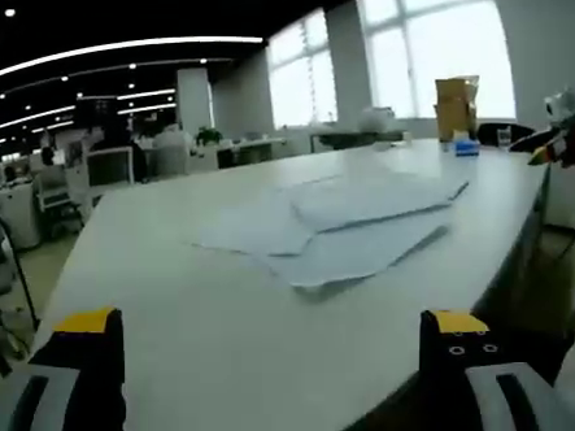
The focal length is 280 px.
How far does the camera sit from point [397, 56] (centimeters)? 250.0
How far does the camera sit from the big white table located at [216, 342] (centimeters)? 20.7
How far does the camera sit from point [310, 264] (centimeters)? 32.8
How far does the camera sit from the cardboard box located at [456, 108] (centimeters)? 144.7
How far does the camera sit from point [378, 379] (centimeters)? 15.6
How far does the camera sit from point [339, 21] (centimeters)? 290.0
